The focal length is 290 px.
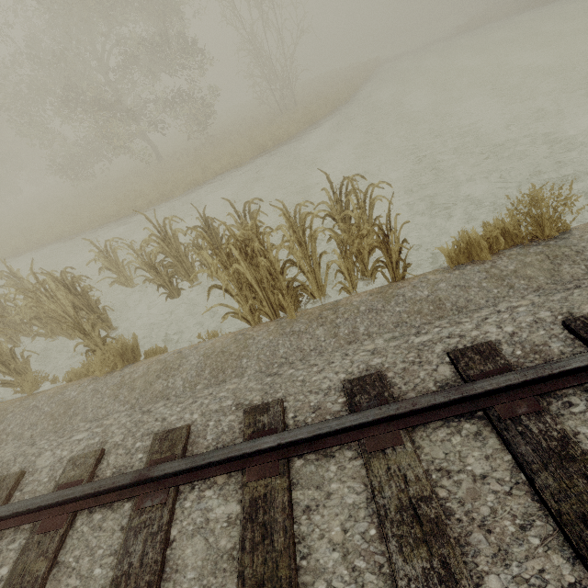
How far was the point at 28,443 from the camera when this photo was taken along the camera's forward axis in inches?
144

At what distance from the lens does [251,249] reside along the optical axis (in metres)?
4.19

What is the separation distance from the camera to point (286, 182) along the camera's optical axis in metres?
11.1

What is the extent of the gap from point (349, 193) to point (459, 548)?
500 cm

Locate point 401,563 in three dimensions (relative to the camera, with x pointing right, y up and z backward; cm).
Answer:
(63, -158, -173)

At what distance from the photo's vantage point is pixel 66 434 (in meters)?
3.57

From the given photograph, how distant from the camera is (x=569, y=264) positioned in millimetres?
3234

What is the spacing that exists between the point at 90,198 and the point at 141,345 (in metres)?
18.8

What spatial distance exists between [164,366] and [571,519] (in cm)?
413

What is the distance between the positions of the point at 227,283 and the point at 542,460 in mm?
3929

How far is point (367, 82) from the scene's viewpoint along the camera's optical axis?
24.0 m

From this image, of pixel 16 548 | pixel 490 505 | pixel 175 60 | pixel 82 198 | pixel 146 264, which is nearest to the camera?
pixel 490 505

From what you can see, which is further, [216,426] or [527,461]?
[216,426]

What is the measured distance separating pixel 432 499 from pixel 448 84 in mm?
19263

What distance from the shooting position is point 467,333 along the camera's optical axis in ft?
9.22

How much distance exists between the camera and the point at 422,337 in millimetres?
2975

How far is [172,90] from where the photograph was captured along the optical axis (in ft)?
60.8

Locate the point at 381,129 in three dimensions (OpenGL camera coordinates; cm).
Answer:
(372, 699, -1245)

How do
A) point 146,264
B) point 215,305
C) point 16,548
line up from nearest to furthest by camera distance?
point 16,548, point 215,305, point 146,264

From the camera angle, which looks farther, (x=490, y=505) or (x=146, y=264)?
(x=146, y=264)

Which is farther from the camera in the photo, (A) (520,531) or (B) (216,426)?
(B) (216,426)

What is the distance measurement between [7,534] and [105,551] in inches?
47.7
